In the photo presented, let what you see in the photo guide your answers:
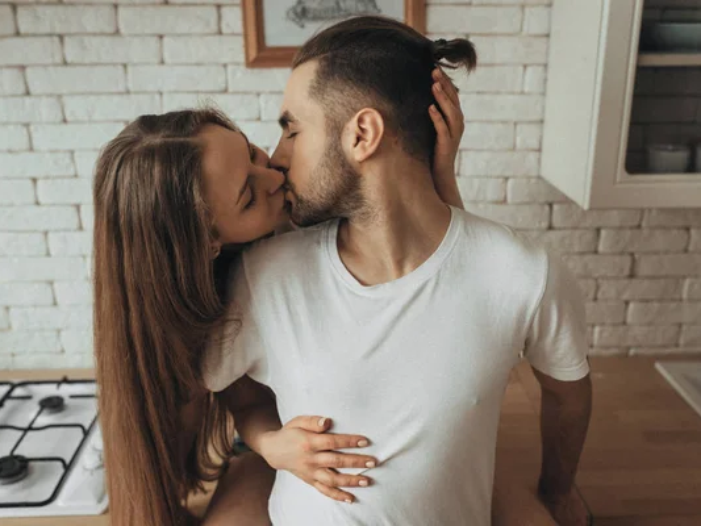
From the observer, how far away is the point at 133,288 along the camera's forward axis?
0.91 metres

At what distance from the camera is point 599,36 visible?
114 centimetres

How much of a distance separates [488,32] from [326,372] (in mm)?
812

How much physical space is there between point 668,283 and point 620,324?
0.14 m

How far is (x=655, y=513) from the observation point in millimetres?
1123

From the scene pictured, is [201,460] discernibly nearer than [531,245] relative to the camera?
No

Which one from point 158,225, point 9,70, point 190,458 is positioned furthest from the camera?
point 9,70

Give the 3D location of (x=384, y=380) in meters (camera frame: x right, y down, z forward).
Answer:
(0.05, 0.16, 0.93)

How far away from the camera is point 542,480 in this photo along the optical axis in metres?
1.18

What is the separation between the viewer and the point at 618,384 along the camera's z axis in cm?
149

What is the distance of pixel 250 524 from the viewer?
3.47 ft

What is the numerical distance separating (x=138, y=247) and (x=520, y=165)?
889mm

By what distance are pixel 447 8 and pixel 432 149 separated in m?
0.51

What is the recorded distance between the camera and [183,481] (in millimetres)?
1105

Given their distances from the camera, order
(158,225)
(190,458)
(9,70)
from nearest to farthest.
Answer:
(158,225)
(190,458)
(9,70)

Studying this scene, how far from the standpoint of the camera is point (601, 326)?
62.5 inches

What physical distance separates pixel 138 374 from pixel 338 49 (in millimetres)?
530

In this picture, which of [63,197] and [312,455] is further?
[63,197]

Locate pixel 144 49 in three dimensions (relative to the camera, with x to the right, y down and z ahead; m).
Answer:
(-0.42, -0.43, 1.36)

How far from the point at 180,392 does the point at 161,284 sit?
7.7 inches

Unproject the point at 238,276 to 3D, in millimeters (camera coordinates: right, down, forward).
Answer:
(-167, 21, 1007)

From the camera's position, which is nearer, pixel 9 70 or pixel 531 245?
pixel 531 245

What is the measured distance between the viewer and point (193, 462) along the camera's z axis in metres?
1.16
